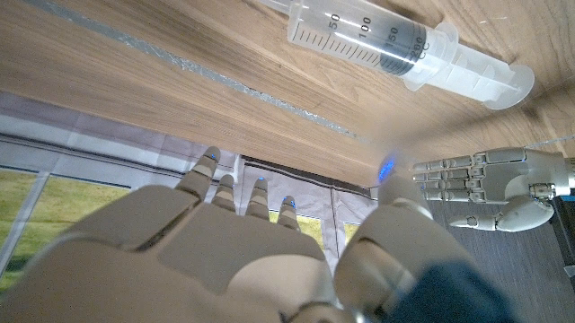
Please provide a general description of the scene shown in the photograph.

Two pale robotic hands are visible near a wood-grain surface on which a large plastic syringe lies. One hand fills much of the foreground, while the other appears at the right. Pale fabric with dark seams and clear sections showing greenery can be seen in the background.

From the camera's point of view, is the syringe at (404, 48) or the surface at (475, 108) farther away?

surface at (475, 108)

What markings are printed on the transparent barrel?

Dark graduation lines and numbers

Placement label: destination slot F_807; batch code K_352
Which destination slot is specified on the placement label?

The specified destination slot is F_807.

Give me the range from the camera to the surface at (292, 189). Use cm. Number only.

63.4

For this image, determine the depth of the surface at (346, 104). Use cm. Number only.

34.5

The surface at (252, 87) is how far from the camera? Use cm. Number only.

31.6

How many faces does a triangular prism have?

A triangular prism has five faces.

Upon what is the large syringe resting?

The syringe is resting on a surface with a wood-grain finish.

